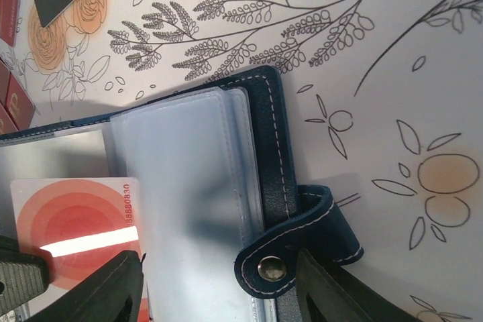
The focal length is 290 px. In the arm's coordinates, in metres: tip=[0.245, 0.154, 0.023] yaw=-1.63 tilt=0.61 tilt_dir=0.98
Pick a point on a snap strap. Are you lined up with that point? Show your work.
Snap strap: at (316, 231)
Where the gripper would land if lowered vertically: (233, 256)
Error right in the picture ≈ 0.028 m
Error up in the picture ≈ 0.015 m
Picture right, in the arm's axes = (cos(yaw), sin(yaw)) = (cos(-1.63), sin(-1.63)) = (-0.059, -0.998)
Picture up, in the arm's axes = (-sin(yaw), cos(yaw)) = (0.998, -0.059)
Move = error right * picture right + error up * picture up = 0.028 * (-0.059, -0.998) + 0.015 * (0.998, -0.059) = (0.013, -0.029) m
Goal = tip + move = (0.245, 0.154) + (0.013, -0.029) = (0.258, 0.125) m
Length of the move = sqrt(0.013^2 + (-0.029)^2) = 0.032 m
Lined up (within 0.02 m)? 0.032 >= 0.02, so no
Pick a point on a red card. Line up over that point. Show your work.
Red card: at (19, 106)
Where the gripper would land if lowered vertically: (233, 256)
Error right in the picture ≈ -0.165 m
Error up in the picture ≈ 0.059 m
Picture right, in the arm's axes = (cos(yaw), sin(yaw)) = (cos(-1.63), sin(-1.63)) = (-0.059, -0.998)
Picture up, in the arm's axes = (-sin(yaw), cos(yaw)) = (0.998, -0.059)
Move = error right * picture right + error up * picture up = -0.165 * (-0.059, -0.998) + 0.059 * (0.998, -0.059) = (0.069, 0.161) m
Goal = tip + move = (0.245, 0.154) + (0.069, 0.161) = (0.314, 0.315) m
Length of the move = sqrt(0.069^2 + 0.161^2) = 0.175 m
Lined up before moving (within 0.02 m)? 0.175 >= 0.02, so no
